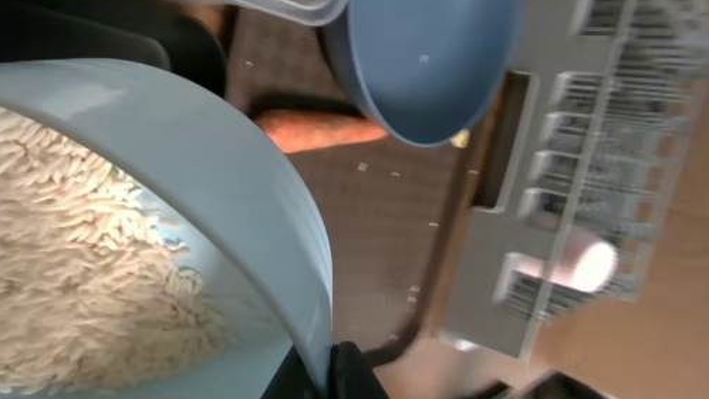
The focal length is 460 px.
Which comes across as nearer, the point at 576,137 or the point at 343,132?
the point at 343,132

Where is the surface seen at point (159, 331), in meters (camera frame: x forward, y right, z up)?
(0.148, -0.065, -0.044)

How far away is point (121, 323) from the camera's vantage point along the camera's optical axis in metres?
0.145

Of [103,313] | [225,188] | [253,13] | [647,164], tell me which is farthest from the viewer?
[647,164]

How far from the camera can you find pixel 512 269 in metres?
0.504

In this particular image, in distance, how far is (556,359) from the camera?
1.000m

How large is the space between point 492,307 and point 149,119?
19.21 inches

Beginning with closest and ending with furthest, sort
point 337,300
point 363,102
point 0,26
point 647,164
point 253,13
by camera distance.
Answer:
point 0,26, point 253,13, point 363,102, point 337,300, point 647,164

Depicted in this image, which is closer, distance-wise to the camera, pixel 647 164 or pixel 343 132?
pixel 343 132

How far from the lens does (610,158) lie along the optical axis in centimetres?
79.9

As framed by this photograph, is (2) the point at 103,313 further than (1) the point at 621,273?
No

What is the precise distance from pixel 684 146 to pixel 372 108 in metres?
0.883

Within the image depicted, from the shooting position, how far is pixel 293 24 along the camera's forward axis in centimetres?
29.0

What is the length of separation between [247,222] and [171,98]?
0.035m

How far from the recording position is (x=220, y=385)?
0.147m

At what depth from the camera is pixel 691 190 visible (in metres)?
0.915

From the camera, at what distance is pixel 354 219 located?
1.264 feet

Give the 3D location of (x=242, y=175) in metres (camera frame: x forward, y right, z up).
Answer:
(0.094, -0.023, 0.005)

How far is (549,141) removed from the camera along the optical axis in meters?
0.488

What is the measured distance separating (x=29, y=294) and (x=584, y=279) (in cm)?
49.1

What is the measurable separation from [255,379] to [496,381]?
0.703 m

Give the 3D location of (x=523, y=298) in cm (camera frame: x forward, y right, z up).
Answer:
(49.7, 17.6, -10.4)

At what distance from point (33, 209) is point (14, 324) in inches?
1.48
